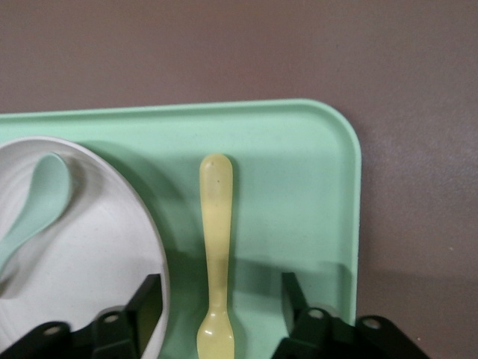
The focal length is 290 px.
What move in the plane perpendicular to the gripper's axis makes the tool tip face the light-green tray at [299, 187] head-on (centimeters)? right 4.6 centimetres, up 5.4 centimetres
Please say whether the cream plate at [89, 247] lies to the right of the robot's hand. nope
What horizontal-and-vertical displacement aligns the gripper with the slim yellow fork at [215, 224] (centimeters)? left 0.5 centimetres, up 2.9 centimetres
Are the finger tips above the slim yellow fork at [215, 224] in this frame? nope
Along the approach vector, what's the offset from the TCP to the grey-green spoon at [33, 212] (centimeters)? 5.1 centimetres
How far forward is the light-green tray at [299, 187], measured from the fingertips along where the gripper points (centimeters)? 1.7 centimetres
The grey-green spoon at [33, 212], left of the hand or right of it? left
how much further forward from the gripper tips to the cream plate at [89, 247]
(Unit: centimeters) 5.3 centimetres
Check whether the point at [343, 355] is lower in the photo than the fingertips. yep
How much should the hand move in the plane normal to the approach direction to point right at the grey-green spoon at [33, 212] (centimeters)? left 14.0 centimetres, up 3.1 centimetres
